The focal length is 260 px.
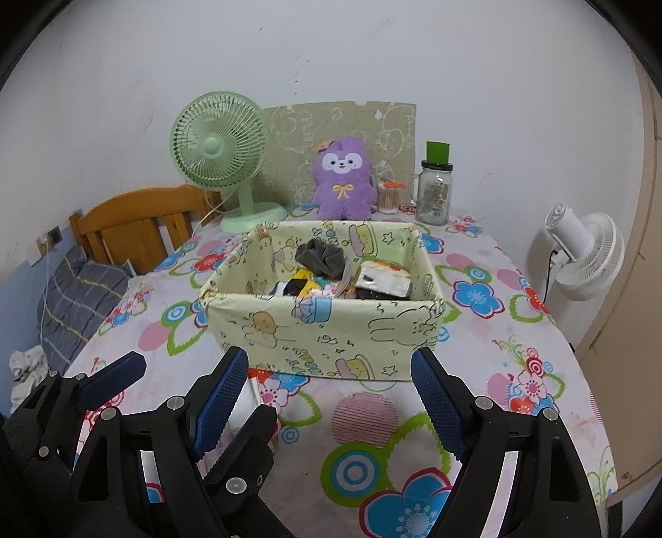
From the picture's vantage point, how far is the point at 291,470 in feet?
0.522

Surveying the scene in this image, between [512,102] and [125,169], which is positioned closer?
[512,102]

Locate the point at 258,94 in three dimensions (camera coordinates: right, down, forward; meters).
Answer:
(-0.184, -0.498, 0.515)

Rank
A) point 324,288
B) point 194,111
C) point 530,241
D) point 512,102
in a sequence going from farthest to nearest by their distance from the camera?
point 530,241
point 512,102
point 194,111
point 324,288

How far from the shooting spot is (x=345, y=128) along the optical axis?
55.8 cm

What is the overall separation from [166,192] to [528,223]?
115.8cm

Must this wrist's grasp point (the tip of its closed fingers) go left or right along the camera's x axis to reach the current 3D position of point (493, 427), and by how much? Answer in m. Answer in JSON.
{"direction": "right", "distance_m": 0.050}

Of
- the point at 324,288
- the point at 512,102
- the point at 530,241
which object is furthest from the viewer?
the point at 530,241

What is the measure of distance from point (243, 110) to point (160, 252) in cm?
67.0

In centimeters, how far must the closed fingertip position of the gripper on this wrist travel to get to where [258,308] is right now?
7.6

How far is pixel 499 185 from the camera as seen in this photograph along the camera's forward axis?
0.567 meters

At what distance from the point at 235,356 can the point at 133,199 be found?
93.6 cm

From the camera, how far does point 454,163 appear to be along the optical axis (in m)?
0.564

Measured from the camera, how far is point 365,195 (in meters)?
0.534

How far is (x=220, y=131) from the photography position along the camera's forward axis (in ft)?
1.265

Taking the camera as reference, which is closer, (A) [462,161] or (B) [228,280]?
(B) [228,280]

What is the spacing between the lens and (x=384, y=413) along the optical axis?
198mm

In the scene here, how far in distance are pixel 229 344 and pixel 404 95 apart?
649 millimetres

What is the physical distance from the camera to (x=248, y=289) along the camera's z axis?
0.875 feet

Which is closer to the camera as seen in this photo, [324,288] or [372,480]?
[372,480]

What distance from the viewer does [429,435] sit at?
175 mm

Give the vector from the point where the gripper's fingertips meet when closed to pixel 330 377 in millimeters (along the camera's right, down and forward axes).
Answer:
(1, 53, 105)

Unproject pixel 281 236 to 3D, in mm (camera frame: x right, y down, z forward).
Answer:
(-59, -60, 313)

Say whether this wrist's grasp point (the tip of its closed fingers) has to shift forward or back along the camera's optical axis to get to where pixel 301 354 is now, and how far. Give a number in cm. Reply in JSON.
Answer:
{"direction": "forward", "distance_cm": 7.9}

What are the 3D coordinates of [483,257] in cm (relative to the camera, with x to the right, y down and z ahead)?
(28.4, -4.9, 40.6)

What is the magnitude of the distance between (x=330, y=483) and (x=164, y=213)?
0.873 m

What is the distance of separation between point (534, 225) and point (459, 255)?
1.593ft
